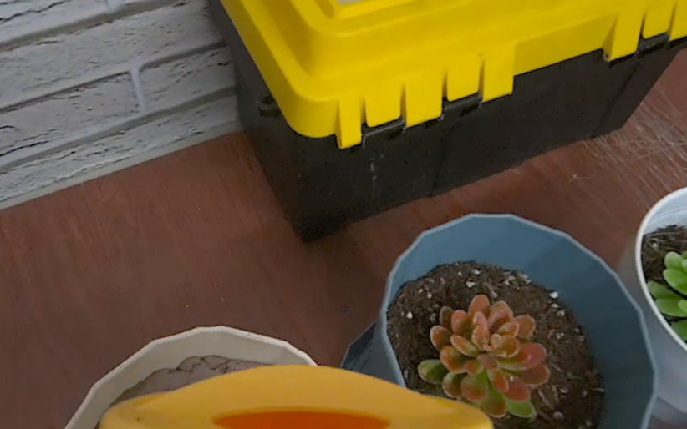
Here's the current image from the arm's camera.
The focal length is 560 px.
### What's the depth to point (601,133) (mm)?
551 millimetres

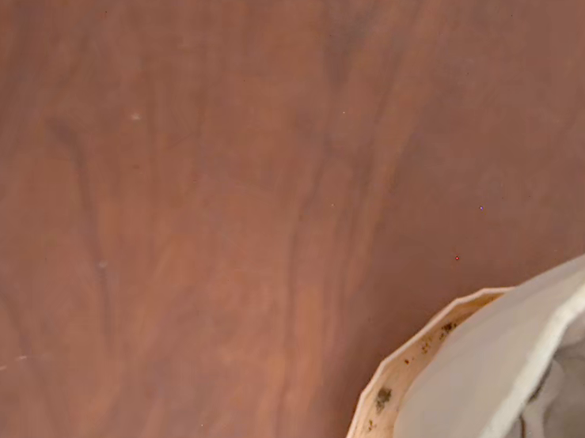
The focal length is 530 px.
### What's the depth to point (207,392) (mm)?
204 millimetres

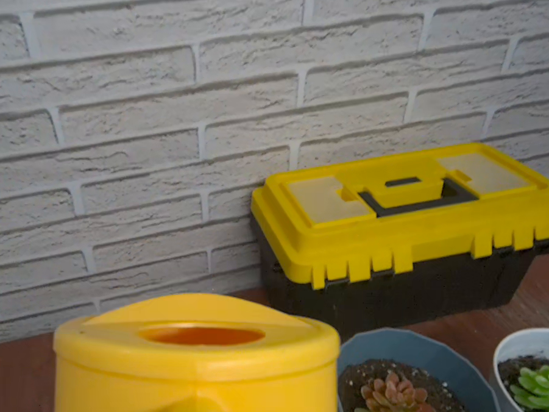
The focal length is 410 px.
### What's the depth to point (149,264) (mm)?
602 millimetres

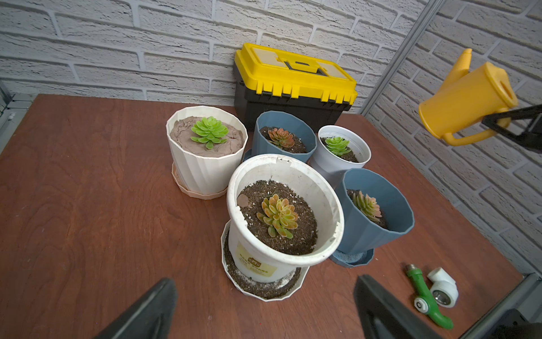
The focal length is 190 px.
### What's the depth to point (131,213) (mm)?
331 millimetres

